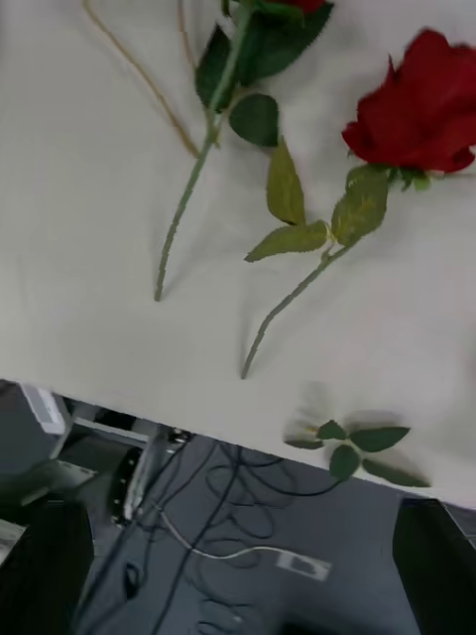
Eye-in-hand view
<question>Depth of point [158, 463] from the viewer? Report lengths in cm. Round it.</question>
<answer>74 cm</answer>
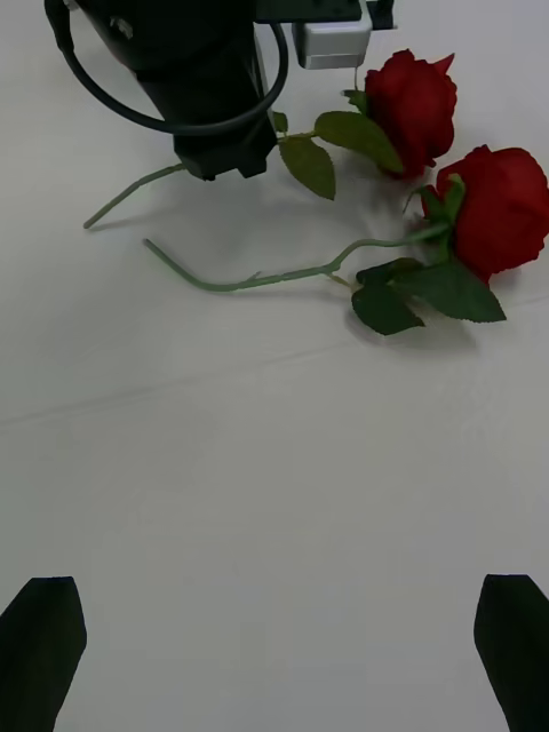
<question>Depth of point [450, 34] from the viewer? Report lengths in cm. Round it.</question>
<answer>41 cm</answer>
